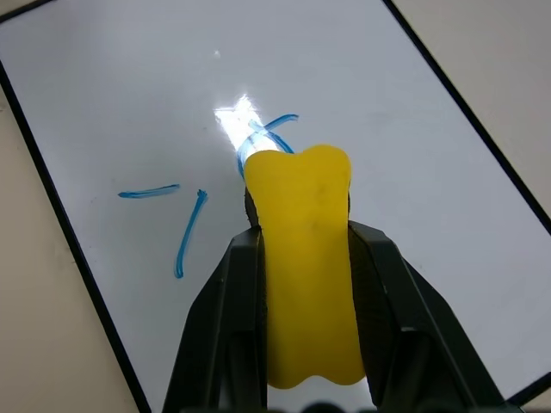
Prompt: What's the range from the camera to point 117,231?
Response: 15.5 cm

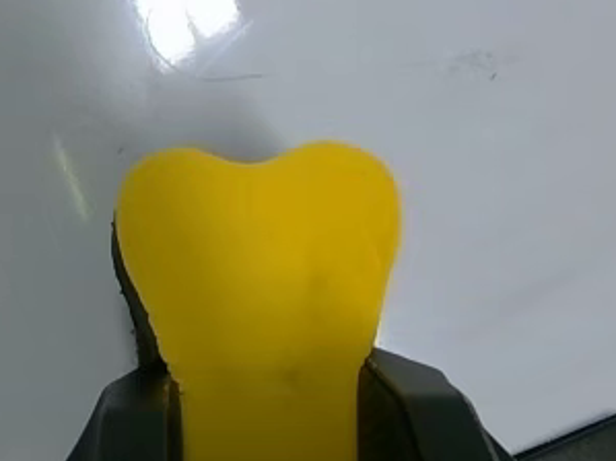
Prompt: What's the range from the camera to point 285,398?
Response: 8.9 cm

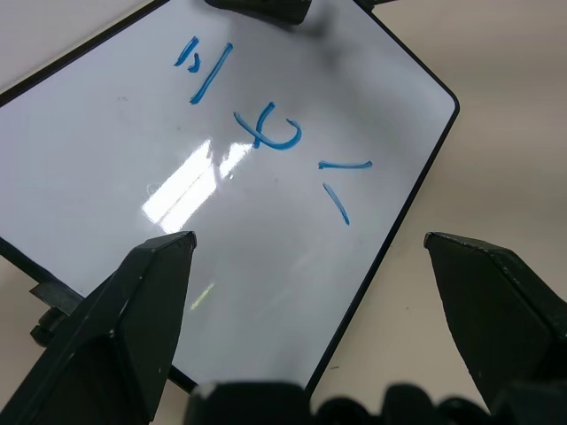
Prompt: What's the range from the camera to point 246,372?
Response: 15.8 cm

